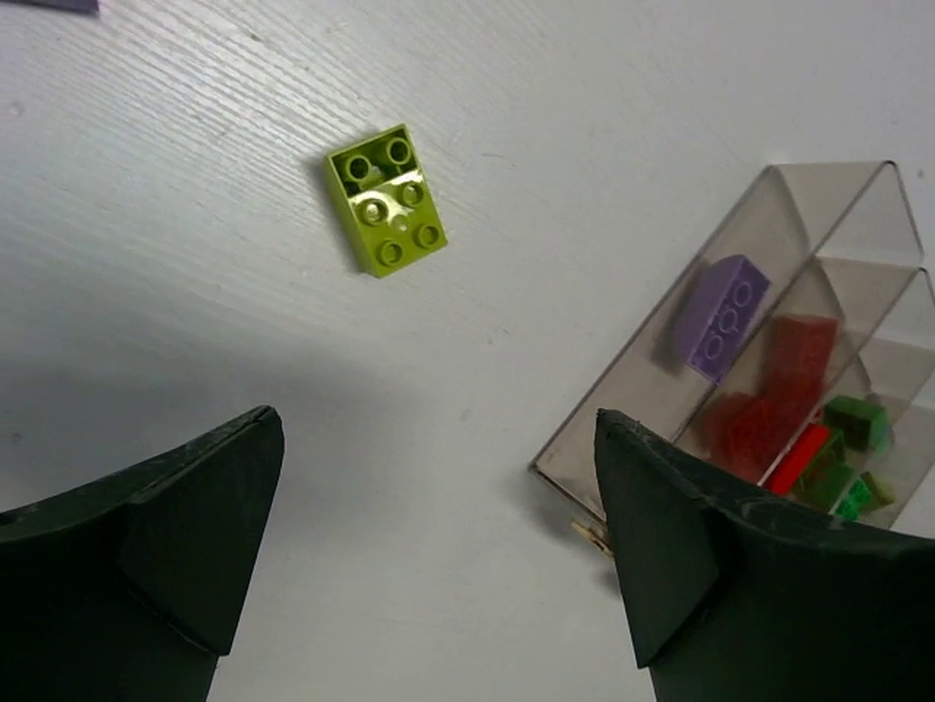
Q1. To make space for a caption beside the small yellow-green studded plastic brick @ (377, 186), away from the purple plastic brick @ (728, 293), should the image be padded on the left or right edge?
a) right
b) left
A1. b) left

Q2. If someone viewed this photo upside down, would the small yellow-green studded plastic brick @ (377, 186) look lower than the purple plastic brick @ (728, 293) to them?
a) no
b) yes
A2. b) yes

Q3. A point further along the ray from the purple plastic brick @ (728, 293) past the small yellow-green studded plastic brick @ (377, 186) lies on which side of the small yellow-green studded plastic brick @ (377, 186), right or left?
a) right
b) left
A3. b) left

